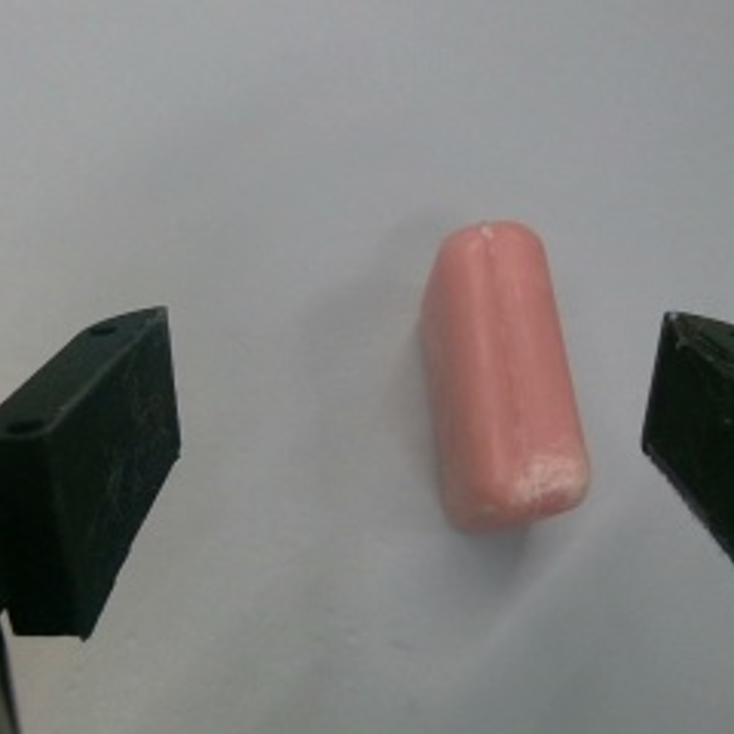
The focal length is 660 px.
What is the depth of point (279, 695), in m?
0.184
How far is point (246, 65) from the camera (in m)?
0.255
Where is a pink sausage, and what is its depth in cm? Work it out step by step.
Position in the image: (506, 426)
Opposite edges: (469, 226), (522, 521)
Span in the image = √((522 − 469)² + (521 − 226)²) = 300 px
Actual span ≈ 7.6 cm
Distance from the camera = focal length × actual span / span in the image = 660 × 7.6 / 300 = 16.7 cm
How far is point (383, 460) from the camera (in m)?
0.207
